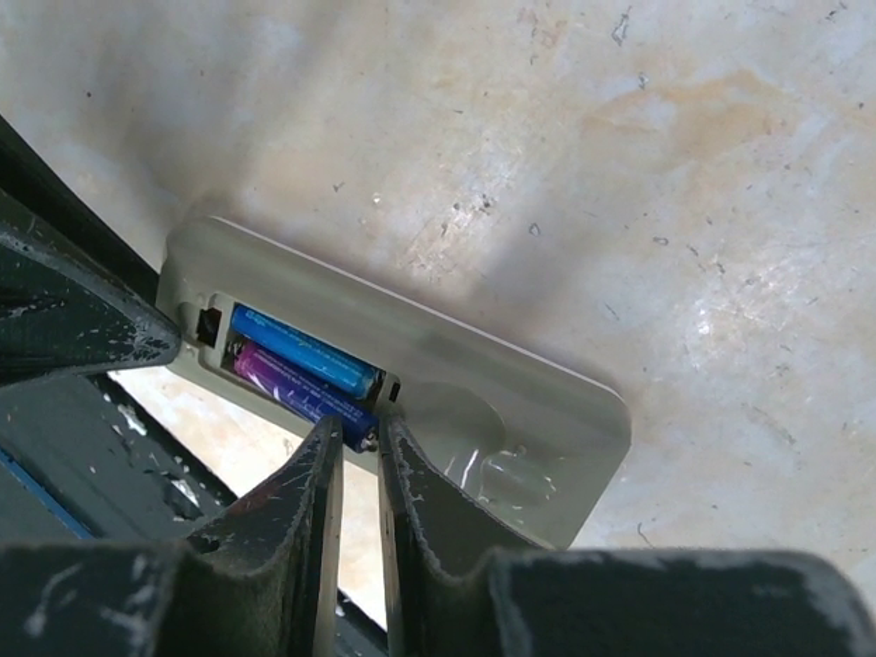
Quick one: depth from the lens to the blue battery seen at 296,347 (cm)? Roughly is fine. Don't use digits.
Sixteen centimetres
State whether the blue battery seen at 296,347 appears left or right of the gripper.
Left
